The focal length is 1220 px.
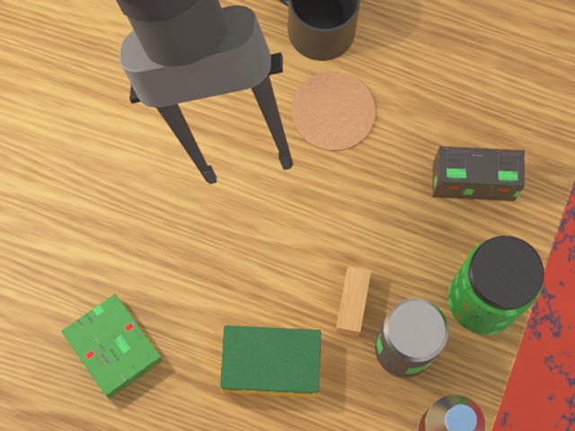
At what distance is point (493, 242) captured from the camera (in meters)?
1.237

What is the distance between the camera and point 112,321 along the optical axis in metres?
1.324

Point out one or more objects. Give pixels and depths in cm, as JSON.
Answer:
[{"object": "box", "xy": [111, 346], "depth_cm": 131.7}, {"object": "coaster", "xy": [333, 110], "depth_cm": 142.2}]

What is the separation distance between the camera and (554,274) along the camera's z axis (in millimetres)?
2093

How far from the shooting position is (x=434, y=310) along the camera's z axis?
1239mm

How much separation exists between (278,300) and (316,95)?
0.248m

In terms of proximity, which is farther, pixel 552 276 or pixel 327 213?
pixel 552 276

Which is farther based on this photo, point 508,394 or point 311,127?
point 508,394

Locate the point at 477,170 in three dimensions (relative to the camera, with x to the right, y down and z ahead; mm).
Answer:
(210, -50, 1345)

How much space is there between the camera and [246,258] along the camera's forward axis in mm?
1377

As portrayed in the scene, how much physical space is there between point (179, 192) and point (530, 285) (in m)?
0.419

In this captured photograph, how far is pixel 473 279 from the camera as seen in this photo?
4.024 ft

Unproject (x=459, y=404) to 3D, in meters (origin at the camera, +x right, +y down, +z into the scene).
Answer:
(0.174, 0.191, 1.228)

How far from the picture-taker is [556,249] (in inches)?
82.90

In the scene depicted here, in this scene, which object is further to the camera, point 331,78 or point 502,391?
point 331,78

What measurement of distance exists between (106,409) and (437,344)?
373 millimetres

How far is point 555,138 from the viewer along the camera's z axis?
55.89 inches

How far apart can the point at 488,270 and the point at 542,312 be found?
88.5cm
